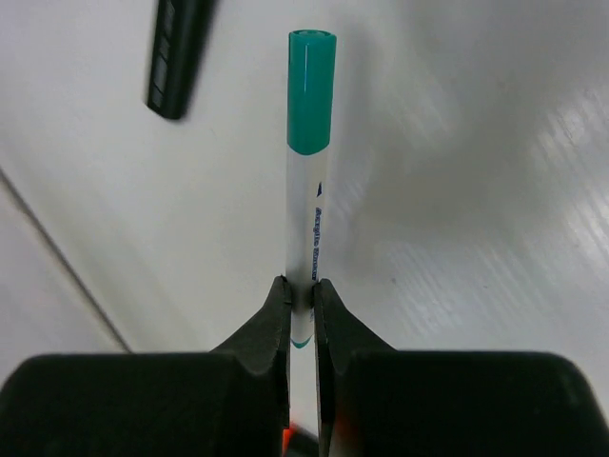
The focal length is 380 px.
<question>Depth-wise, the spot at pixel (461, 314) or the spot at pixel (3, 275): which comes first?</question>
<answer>the spot at pixel (461, 314)</answer>
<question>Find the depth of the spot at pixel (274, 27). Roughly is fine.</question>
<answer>158 mm</answer>
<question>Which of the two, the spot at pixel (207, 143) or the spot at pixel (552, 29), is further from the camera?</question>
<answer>the spot at pixel (207, 143)</answer>
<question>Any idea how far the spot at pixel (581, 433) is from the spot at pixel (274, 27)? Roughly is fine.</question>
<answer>169 mm</answer>
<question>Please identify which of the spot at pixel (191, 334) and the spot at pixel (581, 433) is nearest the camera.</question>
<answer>the spot at pixel (581, 433)</answer>
